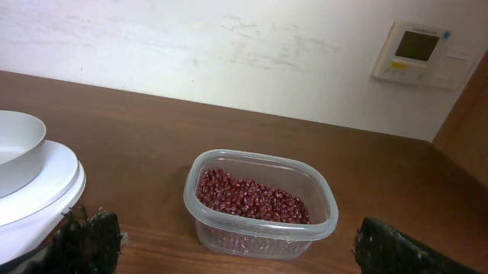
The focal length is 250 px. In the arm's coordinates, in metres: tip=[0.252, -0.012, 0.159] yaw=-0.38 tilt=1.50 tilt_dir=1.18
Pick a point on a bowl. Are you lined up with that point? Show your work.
Bowl: at (23, 129)
Going straight down, the gripper lands: below the image
Gap right in the image ≈ -0.244 m
Gap up in the image ≈ 0.189 m
Image right, in the arm's axes = (cos(yaw), sin(yaw)) = (cos(-0.38), sin(-0.38)) = (0.929, -0.371)
Image up, in the arm's axes = (-sin(yaw), cos(yaw)) = (0.371, 0.929)
Move = gap right × image right + gap up × image up = -0.244 × (0.929, -0.371) + 0.189 × (0.371, 0.929) = (-0.157, 0.266) m
Target = tip + move = (0.252, -0.012) + (-0.157, 0.266) = (0.095, 0.254) m
Distance to move = √((-0.157)² + 0.266²) = 0.309 m
Lined up (within 0.02 m)? 0.309 ≥ 0.02, so no
